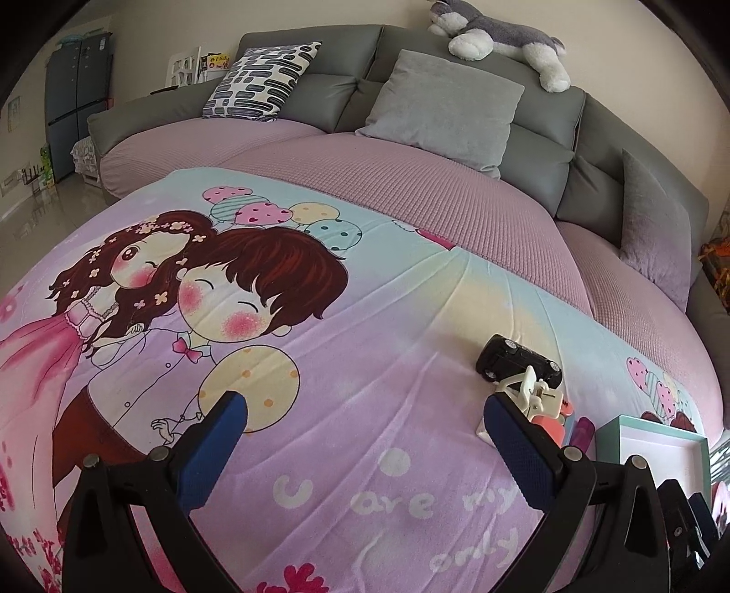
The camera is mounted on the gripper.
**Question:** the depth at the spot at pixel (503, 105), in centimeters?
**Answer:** 55.4 cm.

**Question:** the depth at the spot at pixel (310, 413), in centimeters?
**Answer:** 15.6 cm.

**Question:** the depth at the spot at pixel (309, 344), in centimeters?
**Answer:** 18.6 cm.

